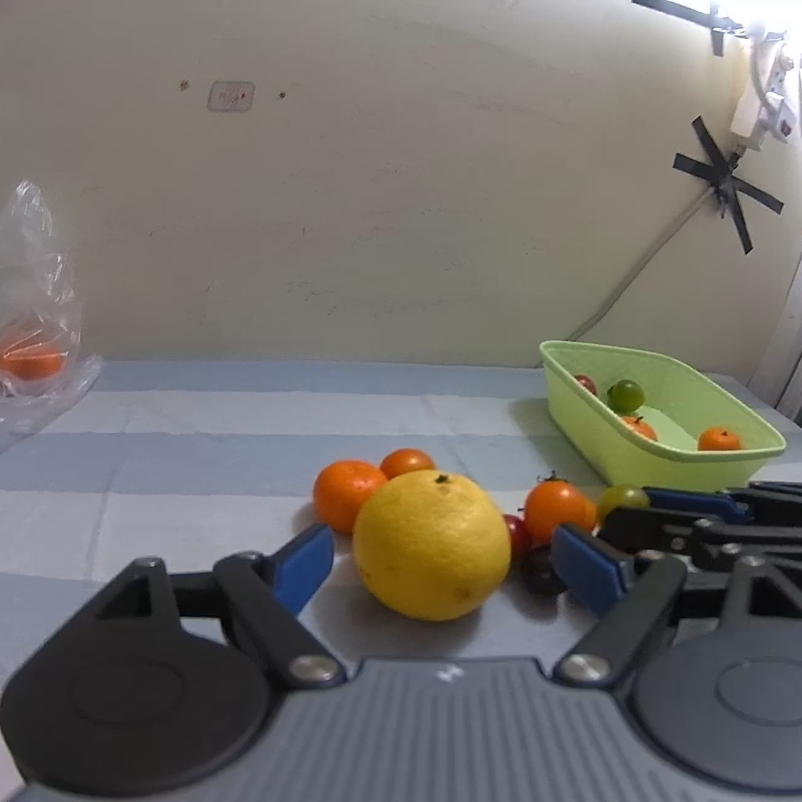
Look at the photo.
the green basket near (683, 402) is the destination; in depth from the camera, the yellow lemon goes farther
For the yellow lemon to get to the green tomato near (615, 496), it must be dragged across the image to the right.
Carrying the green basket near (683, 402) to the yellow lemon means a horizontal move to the left in the frame.
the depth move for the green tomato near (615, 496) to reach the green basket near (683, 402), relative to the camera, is farther
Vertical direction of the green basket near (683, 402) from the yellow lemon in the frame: up
